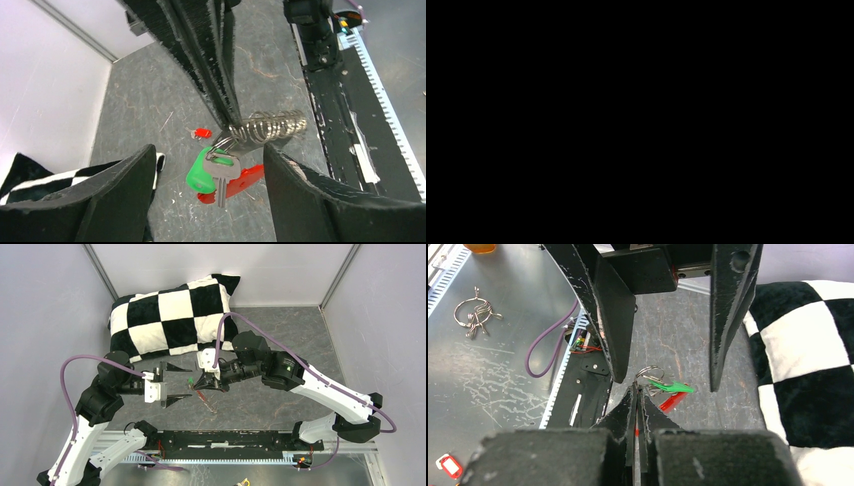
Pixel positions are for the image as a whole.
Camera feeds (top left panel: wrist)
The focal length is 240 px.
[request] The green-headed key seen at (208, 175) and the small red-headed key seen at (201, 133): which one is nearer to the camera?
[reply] The green-headed key.
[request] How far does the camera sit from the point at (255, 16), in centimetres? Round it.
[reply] Approximately 71 centimetres.
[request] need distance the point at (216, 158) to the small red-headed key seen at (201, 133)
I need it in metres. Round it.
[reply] Approximately 0.47 metres.
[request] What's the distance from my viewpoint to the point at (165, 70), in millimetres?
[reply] Approximately 810 millimetres.
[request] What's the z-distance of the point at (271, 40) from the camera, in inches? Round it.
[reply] Approximately 25 inches.
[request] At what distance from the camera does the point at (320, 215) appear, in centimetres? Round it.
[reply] Approximately 7 centimetres.
